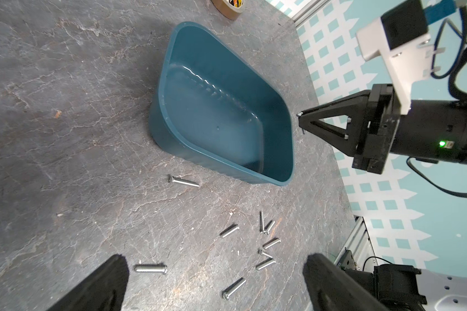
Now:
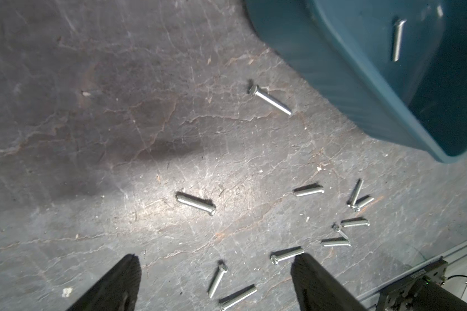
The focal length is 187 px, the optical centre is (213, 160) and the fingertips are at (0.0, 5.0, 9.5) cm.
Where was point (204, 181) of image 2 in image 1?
[154, 249]
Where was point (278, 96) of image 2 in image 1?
[188, 178]
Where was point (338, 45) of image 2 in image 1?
[201, 154]
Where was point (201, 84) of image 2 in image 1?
[138, 185]
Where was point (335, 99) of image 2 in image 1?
[219, 170]
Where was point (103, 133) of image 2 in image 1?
[73, 238]
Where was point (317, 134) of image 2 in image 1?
[220, 192]
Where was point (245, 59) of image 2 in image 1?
[162, 164]
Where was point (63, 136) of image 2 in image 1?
[42, 250]
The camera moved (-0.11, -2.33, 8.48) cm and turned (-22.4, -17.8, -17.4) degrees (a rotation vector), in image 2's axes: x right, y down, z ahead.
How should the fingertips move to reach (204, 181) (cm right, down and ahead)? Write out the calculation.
Match in image 1: (154, 249)
Lens distortion: small, but non-square pixels can throw off triangulation
Estimated depth ≈ 14.9 cm
Right of the camera = (x - centre x) · depth / focal length = (204 - 213) · 14.9 / 187 = -0.7 cm
Down from the camera = (y - centre y) · depth / focal length = (181 - 160) · 14.9 / 187 = 1.7 cm
From the fingertips = (right, down, depth) - fingertips = (-0.7, 1.7, 14.9) - (0.0, 5.0, 9.5) = (-0.7, -3.3, 5.4) cm
Is that point where the fingertips would close? no
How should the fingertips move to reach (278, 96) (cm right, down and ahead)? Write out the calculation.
Match in image 1: (188, 178)
Lens distortion: small
Corrected for the turn = (188, 178) rotated by (22.4, 17.8, 17.4) degrees = (254, 104)
Disparity in x = 254 - 278 = -24 px
Pixels from centre = 254 - 213 = 41 px
Depth = (focal length · move right - pixels from centre · move ahead) / disparity = (187 · (-0.11) - 41 · 8.48) / (-24) = (-20.57 - 347.68) / (-24) = -368.25 / (-24) = 15.3 cm
Right of the camera ≈ 5.4 cm
Down from the camera ≈ -5.0 cm
From the fingertips = (right, down, depth) - fingertips = (5.4, -5.0, 15.3) - (0.0, 5.0, 9.5) = (5.4, -10.0, 5.8) cm
Is that point where the fingertips would close? no
